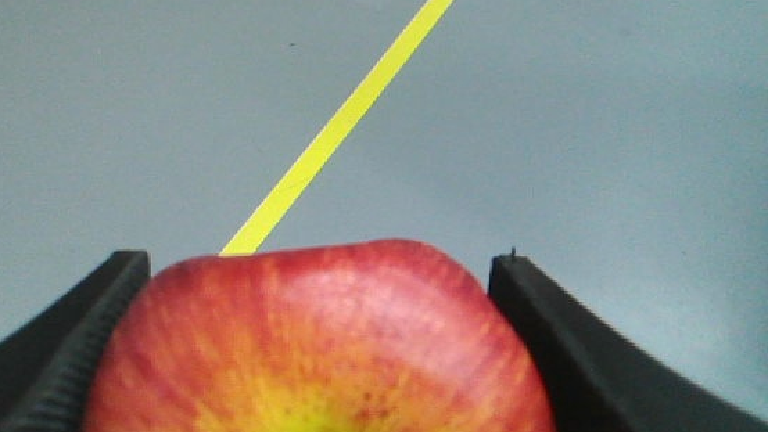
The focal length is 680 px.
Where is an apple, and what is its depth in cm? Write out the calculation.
Location: (356, 364)
Edges: (101, 362), (531, 362)
Size in pixels = 531 − 101 = 430 px
Actual size ≈ 5.9 cm
Depth = focal length × actual size / size in pixels = 680 × 5.9 / 430 = 9.3 cm
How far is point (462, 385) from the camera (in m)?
0.09
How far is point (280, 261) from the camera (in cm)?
10.1
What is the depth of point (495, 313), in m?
0.10
